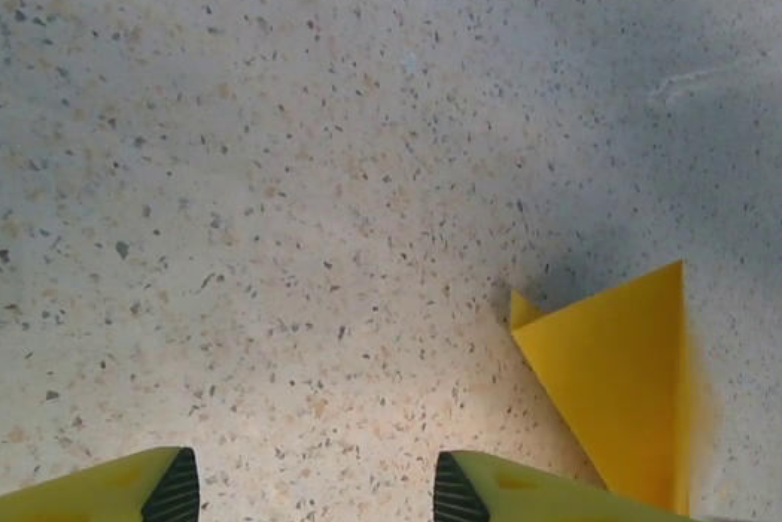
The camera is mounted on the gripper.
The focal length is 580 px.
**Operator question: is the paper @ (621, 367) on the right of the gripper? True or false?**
true

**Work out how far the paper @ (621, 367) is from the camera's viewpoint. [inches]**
8.6 inches

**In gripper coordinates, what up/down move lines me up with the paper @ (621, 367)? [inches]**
down: 2.4 inches

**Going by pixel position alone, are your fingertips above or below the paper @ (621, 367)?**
below

